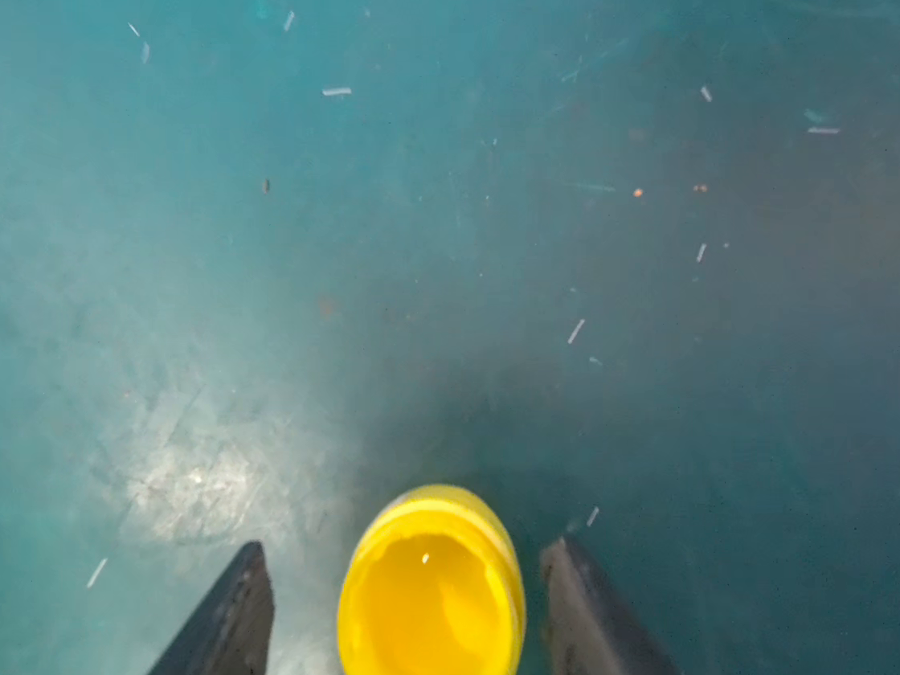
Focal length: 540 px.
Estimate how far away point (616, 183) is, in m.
0.130
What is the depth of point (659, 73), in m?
0.134
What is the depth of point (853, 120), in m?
0.125
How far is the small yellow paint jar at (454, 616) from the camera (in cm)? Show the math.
Physical size ≈ 2.9 cm
Opposite edges: (339, 602), (524, 625)
Size in the image = √((524 − 339)² + (625 − 602)²) = 186 px
Distance = focal length × physical size / size in the image = 540 × 2.9 / 186 = 8.4 cm
